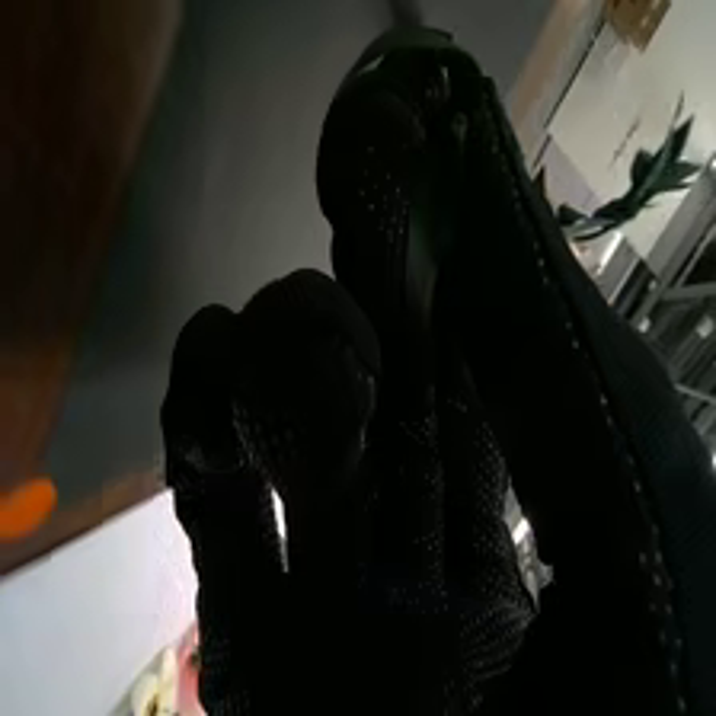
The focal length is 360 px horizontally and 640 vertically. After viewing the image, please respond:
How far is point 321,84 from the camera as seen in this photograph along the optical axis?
11.5 cm

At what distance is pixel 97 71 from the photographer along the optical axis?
0.220 feet

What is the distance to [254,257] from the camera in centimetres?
13.0

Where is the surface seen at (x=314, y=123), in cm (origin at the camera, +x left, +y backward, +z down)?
(1.6, -12.1, -4.4)

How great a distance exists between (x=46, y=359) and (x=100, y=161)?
3.4 cm

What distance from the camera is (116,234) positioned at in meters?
0.086

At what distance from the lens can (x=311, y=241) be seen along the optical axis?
15.6 cm

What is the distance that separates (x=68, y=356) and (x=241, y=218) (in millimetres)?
50

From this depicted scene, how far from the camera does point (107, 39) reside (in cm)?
6.6

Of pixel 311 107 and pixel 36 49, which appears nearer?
pixel 36 49

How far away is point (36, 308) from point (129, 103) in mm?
34

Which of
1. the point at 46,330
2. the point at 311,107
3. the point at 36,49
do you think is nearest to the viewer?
the point at 36,49

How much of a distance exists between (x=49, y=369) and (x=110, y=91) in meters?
0.046

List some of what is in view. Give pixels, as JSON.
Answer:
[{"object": "green sprig", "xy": [621, 206]}]

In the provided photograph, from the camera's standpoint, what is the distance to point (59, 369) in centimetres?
9.1

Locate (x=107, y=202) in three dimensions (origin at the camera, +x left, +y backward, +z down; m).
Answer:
(0.057, -0.081, -0.019)

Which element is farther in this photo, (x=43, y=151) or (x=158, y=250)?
(x=158, y=250)

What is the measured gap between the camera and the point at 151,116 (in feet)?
0.259
